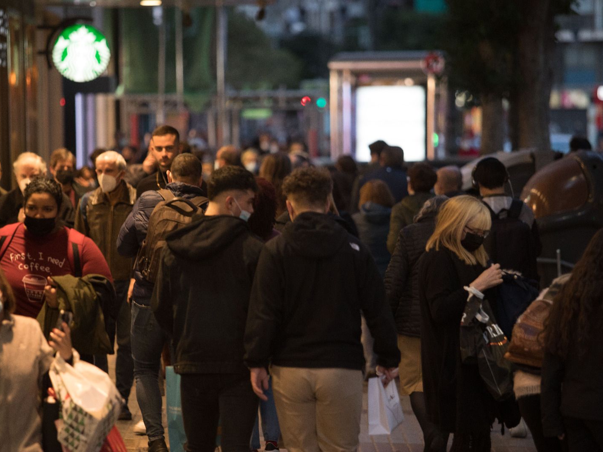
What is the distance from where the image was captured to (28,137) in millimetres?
30123

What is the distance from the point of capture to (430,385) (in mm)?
12618

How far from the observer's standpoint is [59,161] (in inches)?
818

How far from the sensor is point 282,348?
10.1m

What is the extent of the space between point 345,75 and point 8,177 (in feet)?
80.2

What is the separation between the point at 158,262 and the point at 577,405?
355 cm

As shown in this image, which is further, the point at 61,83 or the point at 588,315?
the point at 61,83

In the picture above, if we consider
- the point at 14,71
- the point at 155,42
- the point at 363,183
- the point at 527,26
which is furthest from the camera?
the point at 155,42

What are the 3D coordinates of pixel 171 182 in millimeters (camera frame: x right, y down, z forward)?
(-833, -280, 14062)

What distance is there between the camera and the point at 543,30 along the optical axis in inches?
1329

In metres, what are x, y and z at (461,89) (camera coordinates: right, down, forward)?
(2.58, -2.20, 35.50)

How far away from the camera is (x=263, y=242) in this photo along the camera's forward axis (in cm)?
1066

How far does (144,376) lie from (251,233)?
3407 mm

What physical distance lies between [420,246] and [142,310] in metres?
1.92

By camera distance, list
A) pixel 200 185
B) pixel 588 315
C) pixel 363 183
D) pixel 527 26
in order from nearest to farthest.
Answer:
pixel 588 315, pixel 200 185, pixel 363 183, pixel 527 26

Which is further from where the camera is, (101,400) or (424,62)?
(424,62)

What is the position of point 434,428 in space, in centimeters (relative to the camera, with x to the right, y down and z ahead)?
(79, 120, 1302)

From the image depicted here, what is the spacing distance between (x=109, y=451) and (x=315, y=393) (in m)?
1.04

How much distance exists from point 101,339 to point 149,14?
156ft

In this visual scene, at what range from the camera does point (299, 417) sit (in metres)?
10.1

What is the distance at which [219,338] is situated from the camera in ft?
33.8

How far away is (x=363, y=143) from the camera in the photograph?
52220 millimetres

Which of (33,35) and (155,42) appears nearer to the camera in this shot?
(33,35)
